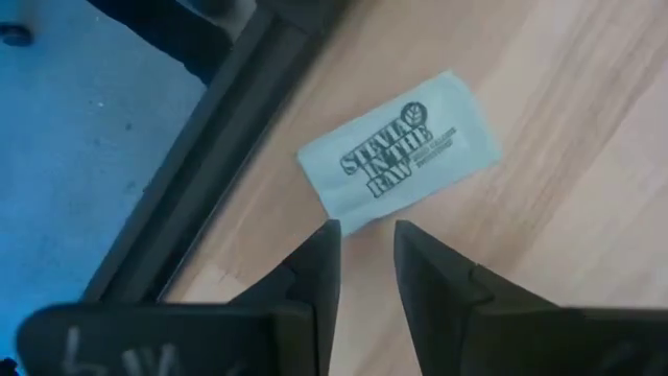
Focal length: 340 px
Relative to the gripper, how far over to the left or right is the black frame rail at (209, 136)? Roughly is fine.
2 in to the left, approximately.
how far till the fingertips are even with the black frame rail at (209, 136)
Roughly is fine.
1 in along the approach axis.
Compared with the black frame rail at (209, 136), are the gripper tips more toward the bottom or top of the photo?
The gripper tips are nearer the bottom of the photo than the black frame rail at (209, 136).
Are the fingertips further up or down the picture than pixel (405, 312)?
In the picture, the fingertips appear further up.
